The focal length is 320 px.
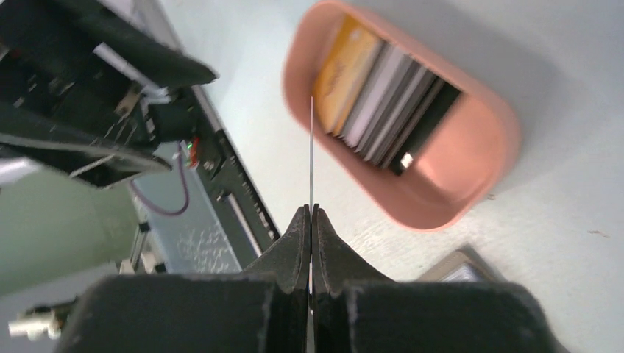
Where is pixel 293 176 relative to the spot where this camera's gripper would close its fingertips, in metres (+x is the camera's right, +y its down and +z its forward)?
(-0.023, -0.017, 0.220)

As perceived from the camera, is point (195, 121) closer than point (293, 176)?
No

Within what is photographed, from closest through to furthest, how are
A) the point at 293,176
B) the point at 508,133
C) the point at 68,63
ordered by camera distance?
the point at 508,133, the point at 68,63, the point at 293,176

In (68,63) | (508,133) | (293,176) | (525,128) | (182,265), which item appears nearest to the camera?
(508,133)

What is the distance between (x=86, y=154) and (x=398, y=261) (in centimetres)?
25.7

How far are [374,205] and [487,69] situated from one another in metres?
0.142

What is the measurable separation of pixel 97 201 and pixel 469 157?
5.692 ft

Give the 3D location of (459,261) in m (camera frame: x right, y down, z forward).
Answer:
(0.108, 0.063, 0.236)

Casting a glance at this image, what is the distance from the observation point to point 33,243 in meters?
1.472

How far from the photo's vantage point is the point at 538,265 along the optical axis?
0.205 m

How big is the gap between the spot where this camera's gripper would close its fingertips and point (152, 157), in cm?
11.2

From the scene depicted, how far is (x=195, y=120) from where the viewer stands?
49.4 cm

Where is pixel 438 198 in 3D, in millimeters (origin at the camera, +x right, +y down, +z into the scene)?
(93, 17, 238)

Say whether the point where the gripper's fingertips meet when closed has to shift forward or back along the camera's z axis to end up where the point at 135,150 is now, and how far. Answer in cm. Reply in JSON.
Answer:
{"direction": "forward", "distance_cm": 4.4}

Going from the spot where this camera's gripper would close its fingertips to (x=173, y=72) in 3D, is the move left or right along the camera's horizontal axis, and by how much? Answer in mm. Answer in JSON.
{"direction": "left", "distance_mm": 104}

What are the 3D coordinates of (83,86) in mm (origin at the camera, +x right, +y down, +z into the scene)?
(-168, -66, 228)

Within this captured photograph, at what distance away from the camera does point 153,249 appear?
2.820 feet

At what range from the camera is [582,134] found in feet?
0.577

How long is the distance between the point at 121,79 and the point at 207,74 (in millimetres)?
86

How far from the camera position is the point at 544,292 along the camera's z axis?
0.672ft

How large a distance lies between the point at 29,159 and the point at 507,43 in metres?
0.310

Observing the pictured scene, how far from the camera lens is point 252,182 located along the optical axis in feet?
1.440

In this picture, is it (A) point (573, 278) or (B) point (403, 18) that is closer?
(A) point (573, 278)

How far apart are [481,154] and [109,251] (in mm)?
2139

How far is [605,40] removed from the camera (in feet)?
0.532

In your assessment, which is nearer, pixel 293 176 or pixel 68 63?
pixel 68 63

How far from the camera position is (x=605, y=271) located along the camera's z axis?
181 mm
